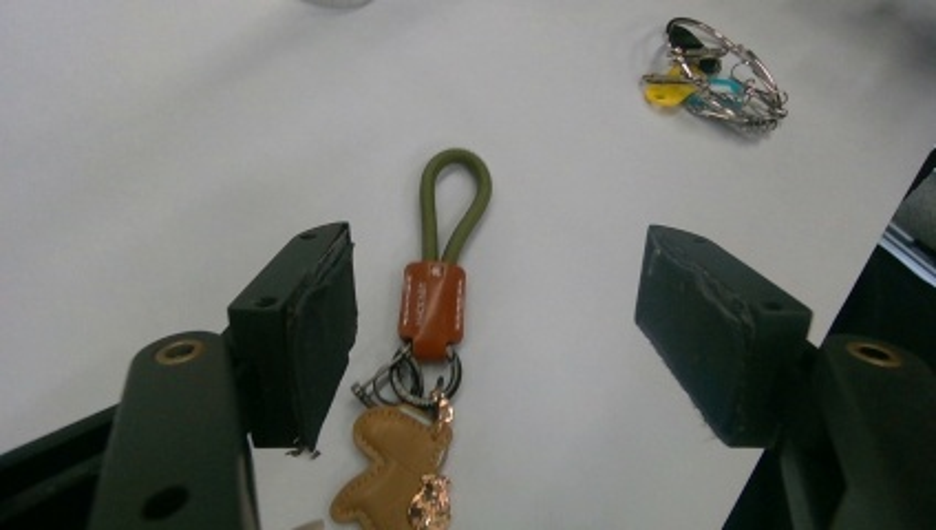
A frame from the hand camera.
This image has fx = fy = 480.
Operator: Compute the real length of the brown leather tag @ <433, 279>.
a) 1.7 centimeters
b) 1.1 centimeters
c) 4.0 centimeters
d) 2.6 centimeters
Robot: c) 4.0 centimeters
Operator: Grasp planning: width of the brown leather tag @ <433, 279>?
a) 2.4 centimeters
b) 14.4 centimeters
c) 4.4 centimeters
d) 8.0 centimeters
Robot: a) 2.4 centimeters
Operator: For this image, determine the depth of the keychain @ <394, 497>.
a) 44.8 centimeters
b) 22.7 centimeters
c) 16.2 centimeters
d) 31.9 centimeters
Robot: c) 16.2 centimeters
